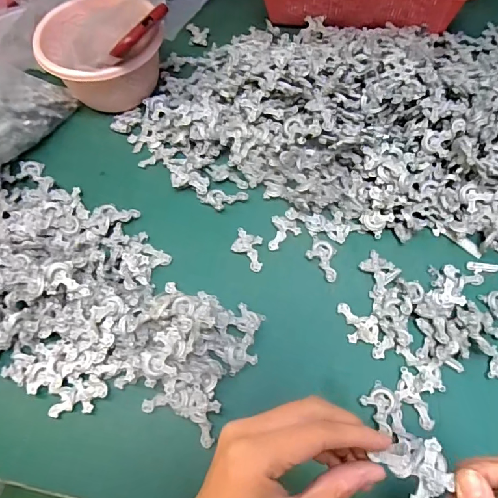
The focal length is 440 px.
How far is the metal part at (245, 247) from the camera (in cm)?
45.9
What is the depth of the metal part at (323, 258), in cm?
44.8
